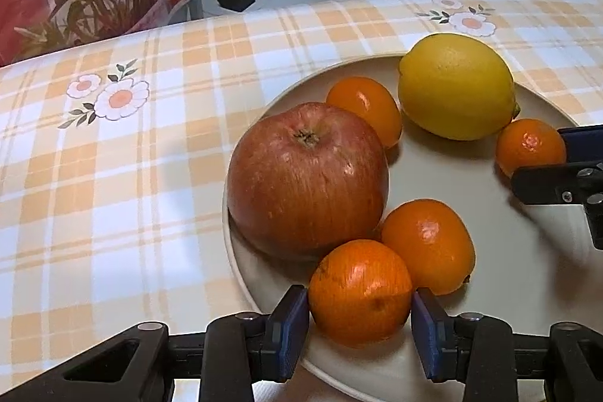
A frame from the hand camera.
Input: Which side border of the image, left or right, has less space between it and the lemon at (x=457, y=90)?
Output: right
Input: From the camera's view, which of the two is not the leftmost: the lemon or the red apple?
Output: the lemon
